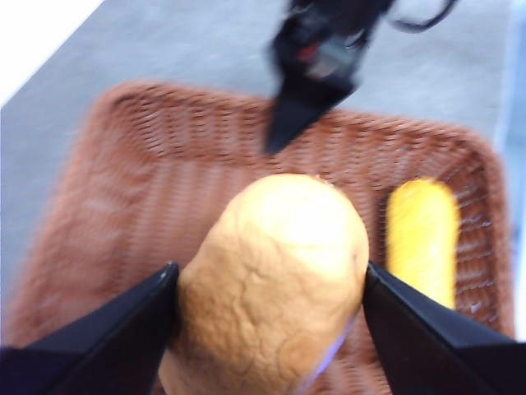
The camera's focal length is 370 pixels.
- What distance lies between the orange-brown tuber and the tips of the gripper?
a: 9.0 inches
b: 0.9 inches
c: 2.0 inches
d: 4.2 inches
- b
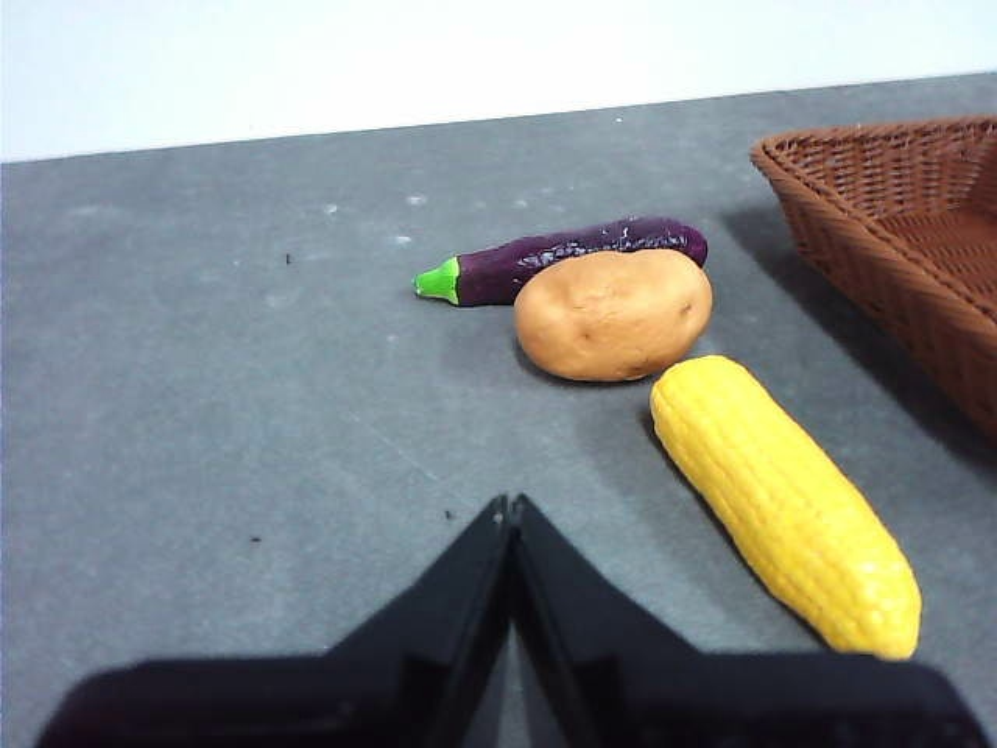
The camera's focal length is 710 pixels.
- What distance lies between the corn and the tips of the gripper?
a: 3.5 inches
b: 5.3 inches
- b
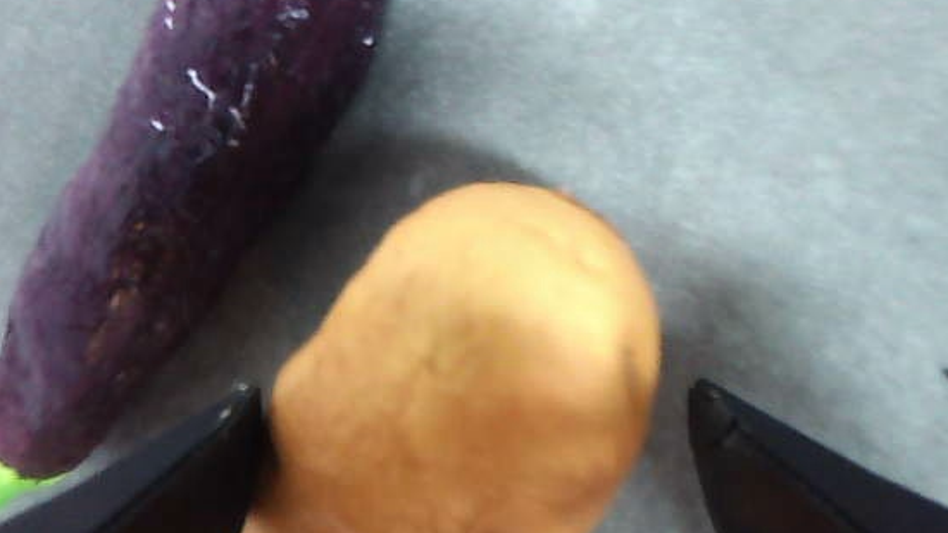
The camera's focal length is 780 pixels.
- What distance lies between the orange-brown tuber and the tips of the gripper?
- 0.8 inches
